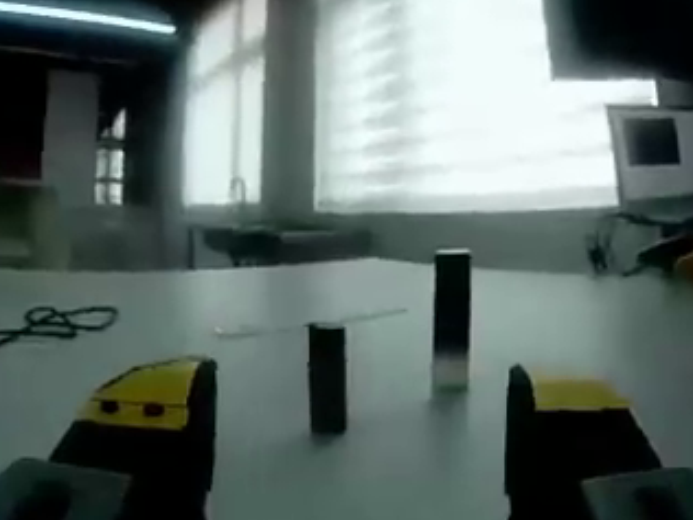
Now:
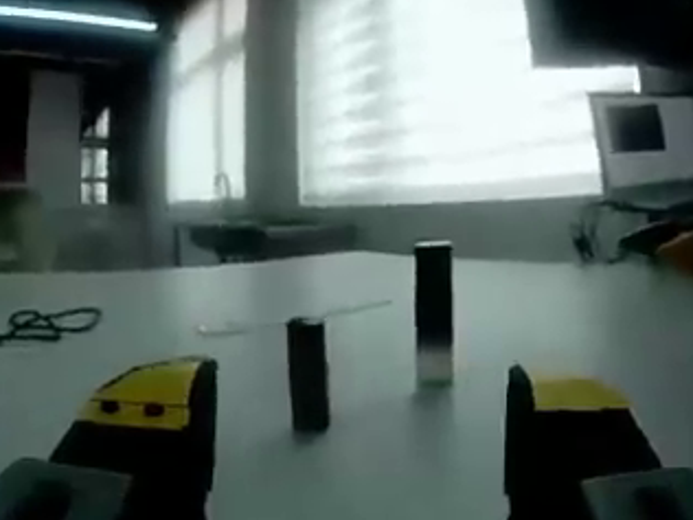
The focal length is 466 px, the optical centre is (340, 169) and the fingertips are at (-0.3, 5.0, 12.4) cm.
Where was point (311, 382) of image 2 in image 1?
[331, 387]
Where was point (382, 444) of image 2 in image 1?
[397, 448]
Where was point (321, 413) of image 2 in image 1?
[339, 417]
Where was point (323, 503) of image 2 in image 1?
[334, 506]
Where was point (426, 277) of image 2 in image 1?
[445, 284]
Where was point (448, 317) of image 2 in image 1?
[465, 324]
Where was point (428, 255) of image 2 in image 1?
[448, 263]
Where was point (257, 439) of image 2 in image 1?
[269, 441]
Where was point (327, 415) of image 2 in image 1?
[345, 419]
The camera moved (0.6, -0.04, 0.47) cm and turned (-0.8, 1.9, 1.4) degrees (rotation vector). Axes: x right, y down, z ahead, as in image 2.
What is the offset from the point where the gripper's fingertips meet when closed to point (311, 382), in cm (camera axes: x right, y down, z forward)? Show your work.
Same point in image 1: (331, 387)
Lens distortion: large, but it mostly cancels out here
Corrected for the turn = (331, 387) rotated by (0.8, -1.9, -1.4) degrees = (321, 380)
Shift in x = 321 - 311 = 10 px
Pixels from centre = 321 - 340 = -19 px
Depth = (focal length · move right - pixels from centre · move ahead) / shift = (466 · 0.6 - (-19) · 0.47) / 10 = (279.6 - (-8.93)) / 10 = 288.53 / 10 = 28.9 cm
Right of the camera ≈ -1.9 cm
Down from the camera ≈ 14.3 cm
Offset = (right, down, depth) - fingertips = (-1.9, 14.3, 28.9) - (-0.3, 5.0, 12.4) = (-1.6, 9.3, 16.5) cm
Would the fingertips close on that exact spot? no
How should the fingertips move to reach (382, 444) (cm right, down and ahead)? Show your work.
Same point in image 1: (397, 448)
Lens distortion: too large to triangulate
Estimated depth ≈ 27.3 cm
Right of the camera ≈ 2.8 cm
Down from the camera ≈ 18.5 cm
Offset = (right, down, depth) - fingertips = (2.8, 18.5, 27.3) - (-0.3, 5.0, 12.4) = (3.1, 13.5, 14.9) cm
Would the fingertips close on that exact spot? no
